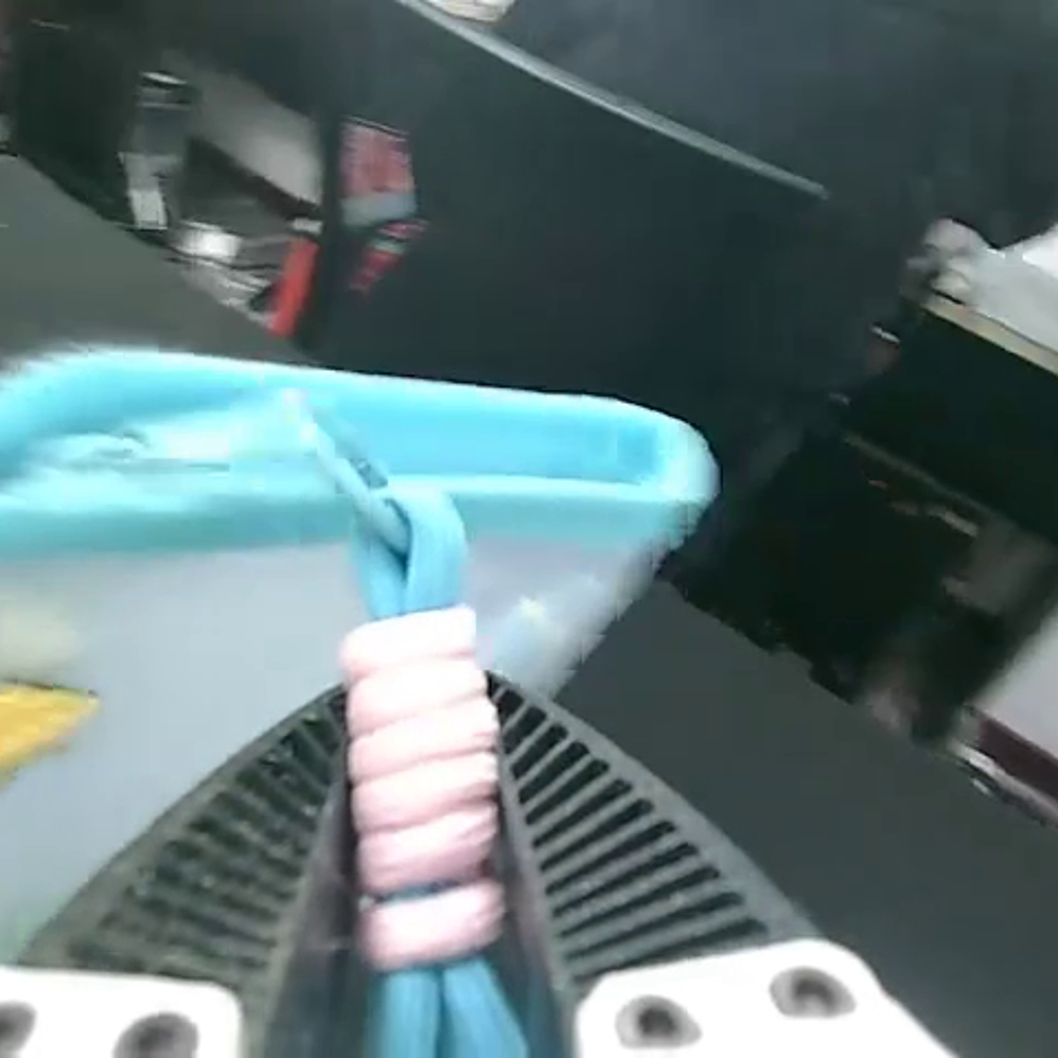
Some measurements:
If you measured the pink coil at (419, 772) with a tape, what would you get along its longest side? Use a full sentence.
Lengthwise, the pink coil at (419, 772) comes in at around 38 millimeters.
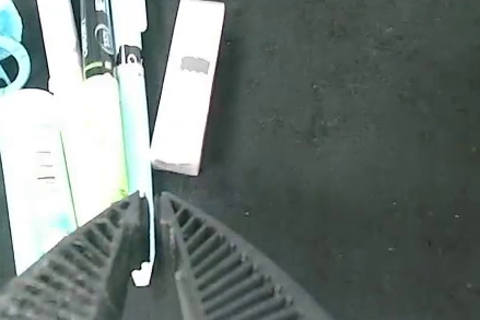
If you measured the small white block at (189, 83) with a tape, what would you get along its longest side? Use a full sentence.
Lengthwise, the small white block at (189, 83) comes in at around 63 millimeters.
